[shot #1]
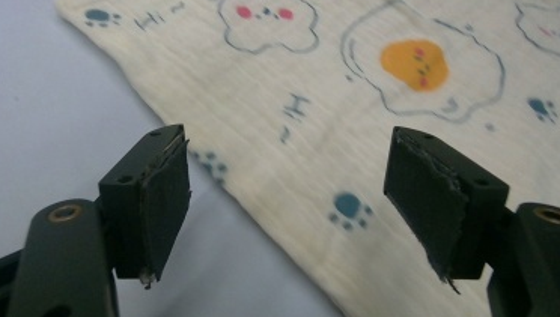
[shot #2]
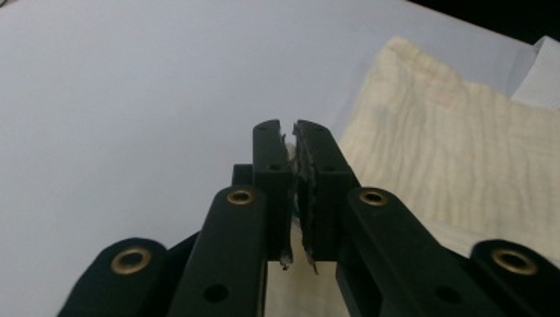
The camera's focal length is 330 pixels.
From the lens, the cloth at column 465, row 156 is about 0.20 m away.
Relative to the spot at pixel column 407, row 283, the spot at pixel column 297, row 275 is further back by 0.10 m.
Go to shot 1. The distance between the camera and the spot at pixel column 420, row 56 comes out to 0.17 m.
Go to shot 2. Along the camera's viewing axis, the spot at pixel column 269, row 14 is 0.28 m out.
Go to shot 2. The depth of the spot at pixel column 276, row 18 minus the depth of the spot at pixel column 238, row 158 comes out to 0.08 m.
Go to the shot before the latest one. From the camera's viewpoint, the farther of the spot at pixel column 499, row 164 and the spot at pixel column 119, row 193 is the spot at pixel column 499, row 164.
